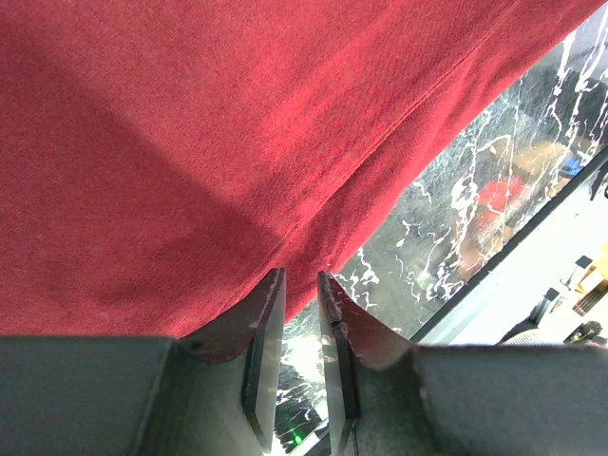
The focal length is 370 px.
**How far forward must the end effector still travel before its fingertips come level with the maroon cloth at pixel (195, 146)? Use cm. No need to be exact. Format: JSON**
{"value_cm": 1}

**Am I to the right of the maroon cloth at pixel (195, 146), meaning I should slide left? Format: JSON**
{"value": true}

